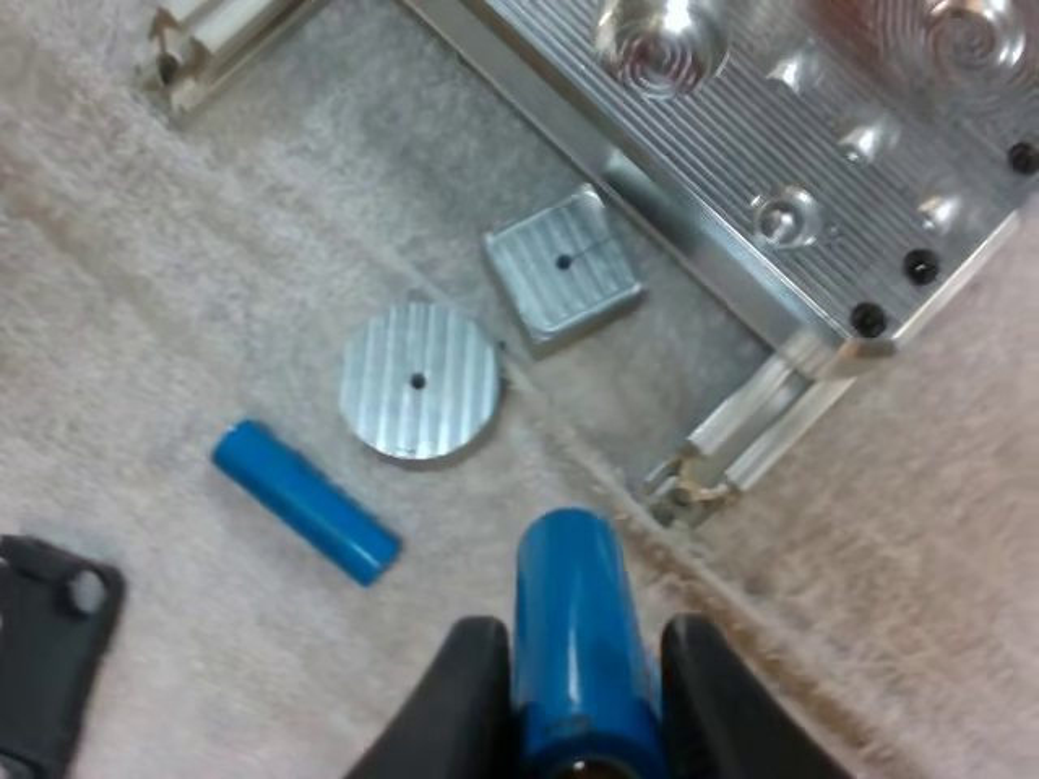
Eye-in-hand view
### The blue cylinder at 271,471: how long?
2.6 in

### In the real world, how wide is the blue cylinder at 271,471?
0.7 in

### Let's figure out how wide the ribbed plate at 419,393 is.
1.9 in

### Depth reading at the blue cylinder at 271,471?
12.2 in

